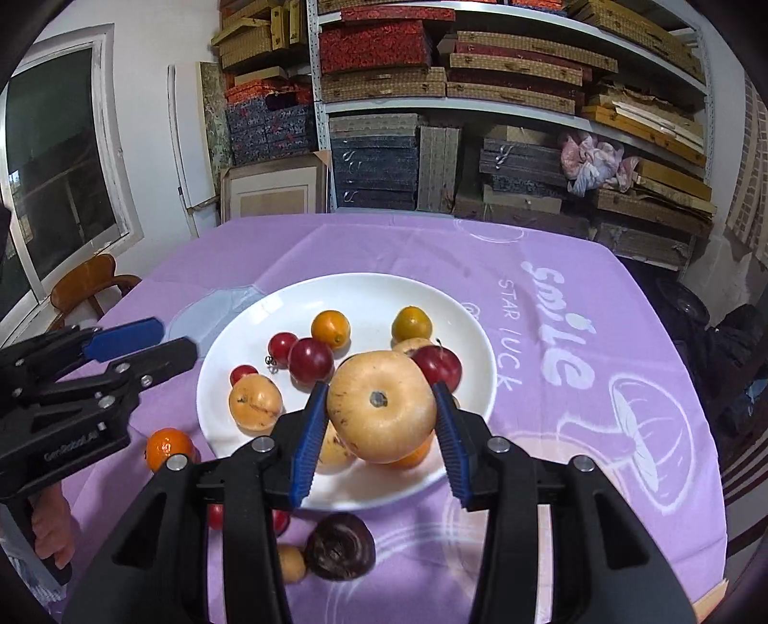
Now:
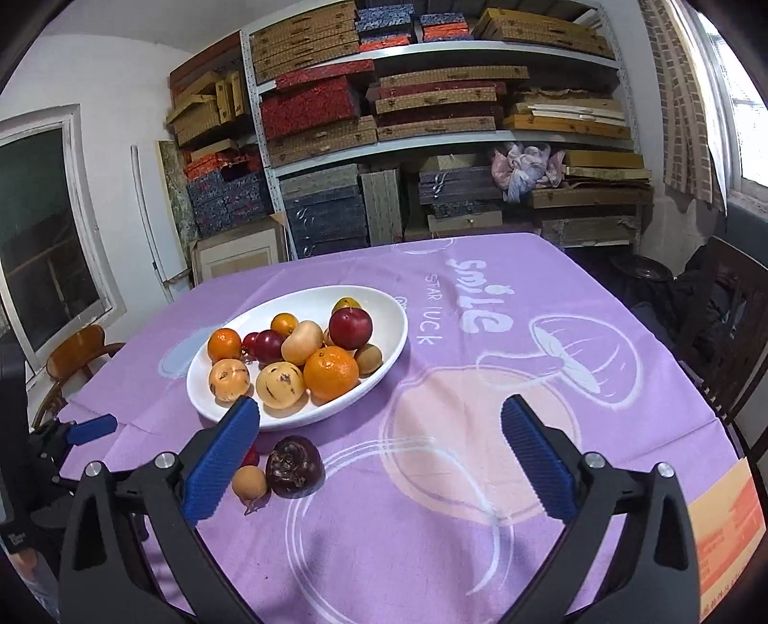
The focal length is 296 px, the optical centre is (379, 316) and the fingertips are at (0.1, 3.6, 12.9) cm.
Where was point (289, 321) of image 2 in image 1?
[338, 324]
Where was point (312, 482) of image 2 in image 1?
[362, 572]
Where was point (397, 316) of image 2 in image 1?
[483, 351]
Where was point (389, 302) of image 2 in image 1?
[471, 324]
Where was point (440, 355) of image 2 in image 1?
[520, 411]
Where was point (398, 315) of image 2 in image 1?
[483, 350]
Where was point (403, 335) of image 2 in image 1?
[492, 387]
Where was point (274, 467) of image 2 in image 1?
[318, 556]
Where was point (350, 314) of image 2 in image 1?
[438, 361]
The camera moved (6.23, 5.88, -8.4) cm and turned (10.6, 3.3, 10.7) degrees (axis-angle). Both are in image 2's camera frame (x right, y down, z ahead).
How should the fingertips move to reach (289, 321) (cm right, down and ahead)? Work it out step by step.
Match in image 1: (338, 324)
Lens distortion: small
Without the rotation = (338, 324) rotated by (-10.6, -3.3, -10.7) degrees = (327, 389)
Disparity in y = 389 − 321 = 68 px
Pixels from centre = 389 − 316 = 73 px
Depth = (focal length × move down − pixels from centre × move ahead) / disparity = (296 × 5.88 − 73 × (-8.4)) / 68 = (1740.48 − (-613.2)) / 68 = 2353.68 / 68 = 34.6 cm
Right of the camera ≈ -10.9 cm
Down from the camera ≈ 0.6 cm
From the fingertips = (right, down, depth) − fingertips = (-10.9, 0.6, 34.6) − (0.1, 3.6, 12.9) = (-11.0, -3.0, 21.7) cm
Between the fingers? no
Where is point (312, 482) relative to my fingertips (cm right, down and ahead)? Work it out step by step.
Match in image 1: (362, 572)
Lens distortion: too large to triangulate
Depth by eye ≈ 18.2 cm
Right of the camera ≈ -4.7 cm
Down from the camera ≈ 11.8 cm
From the fingertips = (right, down, depth) − fingertips = (-4.7, 11.8, 18.2) − (0.1, 3.6, 12.9) = (-4.8, 8.2, 5.3) cm
Between the fingers? no
